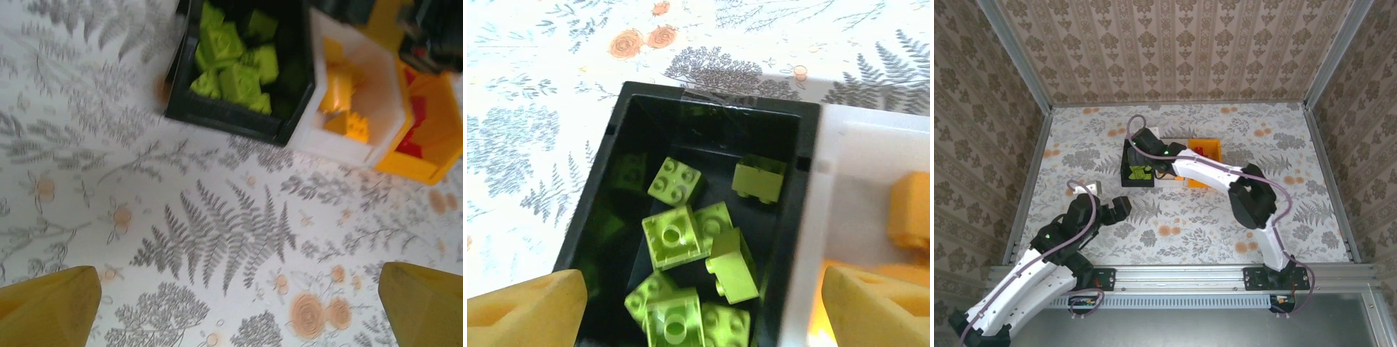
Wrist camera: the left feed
Q: Along the gripper's pointing direction, how far is the fingertip plane from the orange bin at <434, 162>? Tell me briefly.
A: Looks like 0.278 m.
Q: Should the hand be moved left or right to match up with the orange bin at <434, 162>? Tell me briefly.
A: Right!
